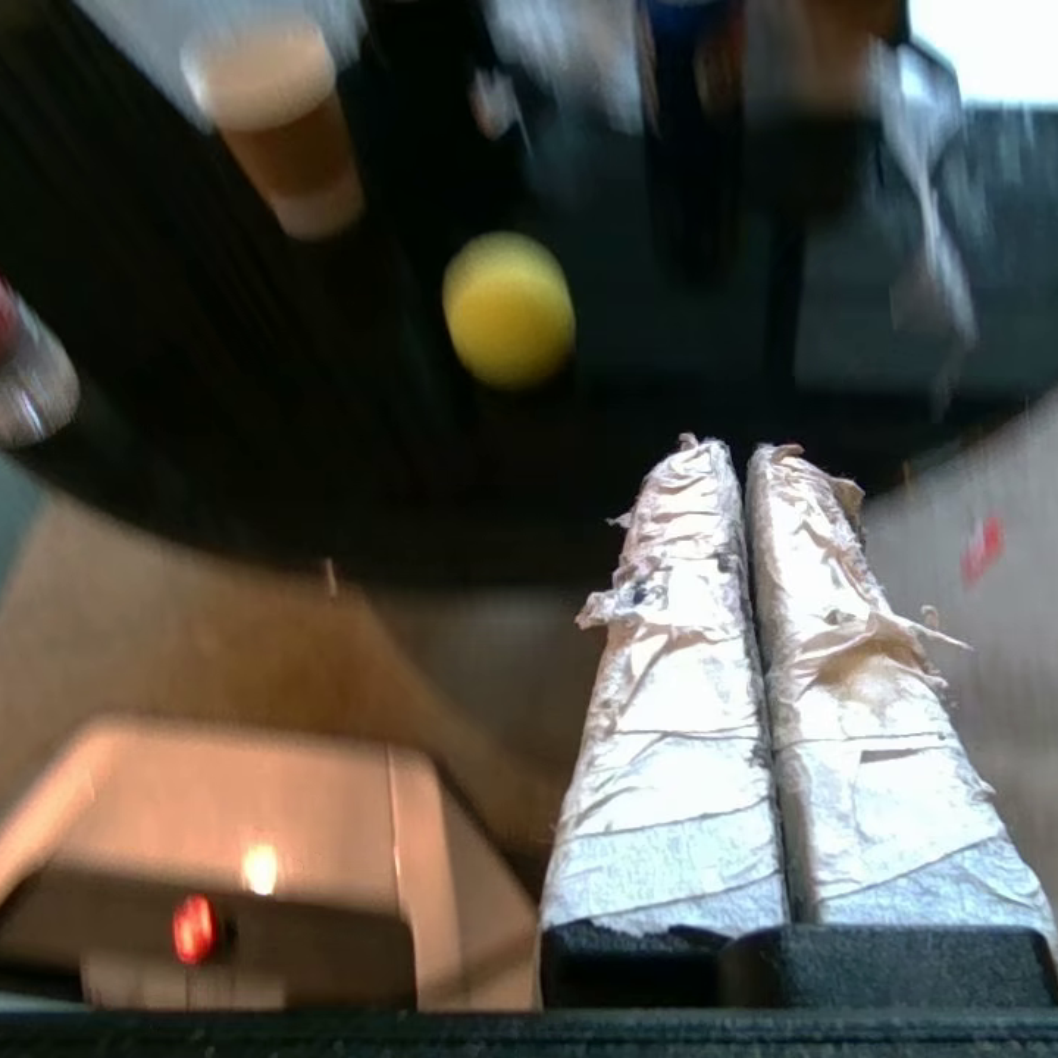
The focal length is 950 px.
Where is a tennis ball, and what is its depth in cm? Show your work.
Pixel: (507, 310)
Edges: (447, 327), (569, 295)
Apparent size = sqrt((569 - 447)^2 + (327 - 295)^2) = 126 px
Actual size: about 6.7 cm
Depth = focal length * actual size / apparent size = 950 * 6.7 / 126 = 50.5 cm
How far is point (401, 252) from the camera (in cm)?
58.7
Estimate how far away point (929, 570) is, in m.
0.933
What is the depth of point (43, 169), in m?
0.647
